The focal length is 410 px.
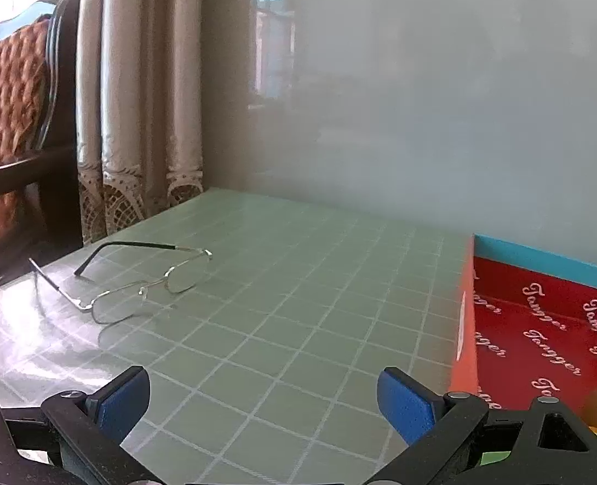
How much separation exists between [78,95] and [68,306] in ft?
1.387

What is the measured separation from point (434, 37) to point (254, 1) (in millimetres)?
284

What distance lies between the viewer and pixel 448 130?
0.527m

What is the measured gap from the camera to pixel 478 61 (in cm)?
48.1

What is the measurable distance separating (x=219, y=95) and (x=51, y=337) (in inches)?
20.18

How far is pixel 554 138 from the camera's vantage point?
46.6 centimetres

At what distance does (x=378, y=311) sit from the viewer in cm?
32.6

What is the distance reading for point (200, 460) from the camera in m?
0.175

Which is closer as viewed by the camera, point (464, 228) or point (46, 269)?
point (46, 269)

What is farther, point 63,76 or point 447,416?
point 63,76

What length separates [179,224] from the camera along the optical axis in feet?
1.566

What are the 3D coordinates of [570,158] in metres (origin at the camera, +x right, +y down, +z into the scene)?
(0.372, -0.121, 0.463)

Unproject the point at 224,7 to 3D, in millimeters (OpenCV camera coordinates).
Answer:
(-114, -393, 596)

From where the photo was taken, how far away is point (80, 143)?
575 millimetres

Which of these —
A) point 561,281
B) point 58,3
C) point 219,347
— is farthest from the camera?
point 58,3

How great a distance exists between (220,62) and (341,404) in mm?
587

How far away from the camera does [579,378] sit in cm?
24.6

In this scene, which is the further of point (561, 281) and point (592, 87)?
point (592, 87)

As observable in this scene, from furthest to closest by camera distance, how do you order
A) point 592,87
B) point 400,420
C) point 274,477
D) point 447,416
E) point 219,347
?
point 592,87 > point 219,347 > point 274,477 > point 400,420 > point 447,416

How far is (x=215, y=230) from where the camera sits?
466 millimetres

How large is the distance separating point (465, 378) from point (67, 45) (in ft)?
2.560

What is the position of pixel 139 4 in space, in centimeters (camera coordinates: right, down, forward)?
(-23.5, -37.4, 52.3)

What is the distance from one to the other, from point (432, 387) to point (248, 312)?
0.482 ft
